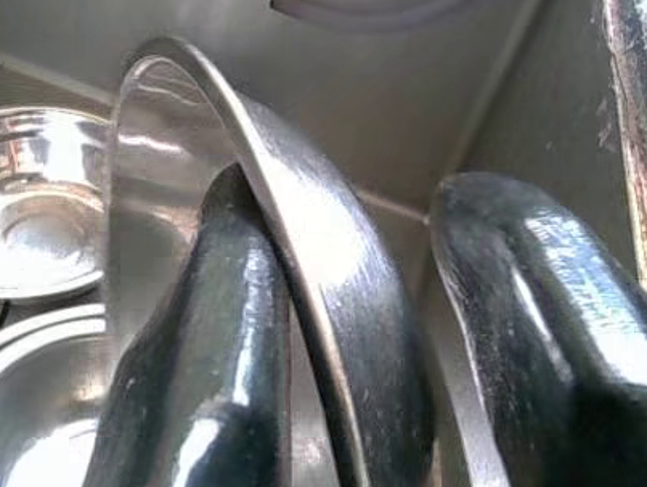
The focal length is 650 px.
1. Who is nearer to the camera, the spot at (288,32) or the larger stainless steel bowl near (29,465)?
larger stainless steel bowl near (29,465)
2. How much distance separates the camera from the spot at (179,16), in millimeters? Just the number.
394
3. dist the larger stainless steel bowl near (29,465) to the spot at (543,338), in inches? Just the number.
10.5
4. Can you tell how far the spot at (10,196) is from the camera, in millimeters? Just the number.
382
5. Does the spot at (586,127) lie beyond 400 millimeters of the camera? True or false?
false
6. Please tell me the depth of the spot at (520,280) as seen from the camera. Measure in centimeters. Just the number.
6.9
